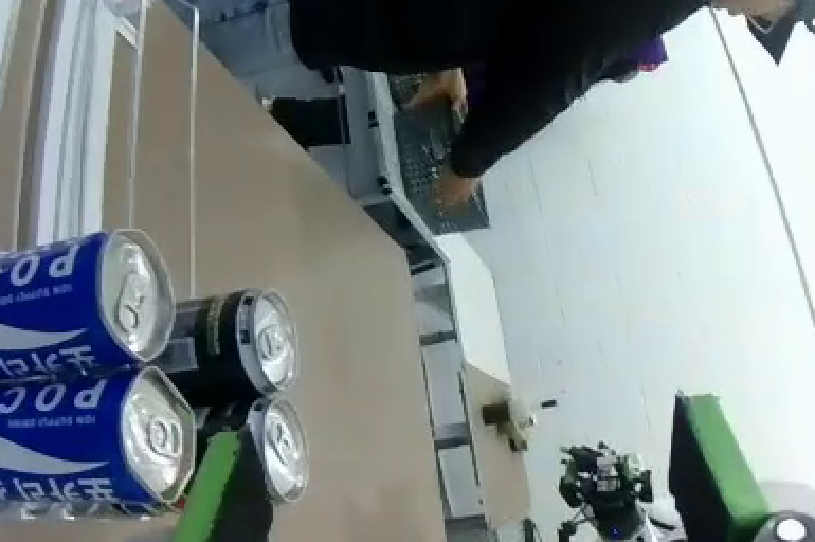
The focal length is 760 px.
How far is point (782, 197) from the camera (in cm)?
437.0
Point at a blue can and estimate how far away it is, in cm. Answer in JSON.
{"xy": [79, 305], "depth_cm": 25.6}
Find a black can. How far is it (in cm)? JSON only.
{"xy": [229, 352], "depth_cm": 35.5}
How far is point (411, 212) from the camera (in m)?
1.65
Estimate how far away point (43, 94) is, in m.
0.44
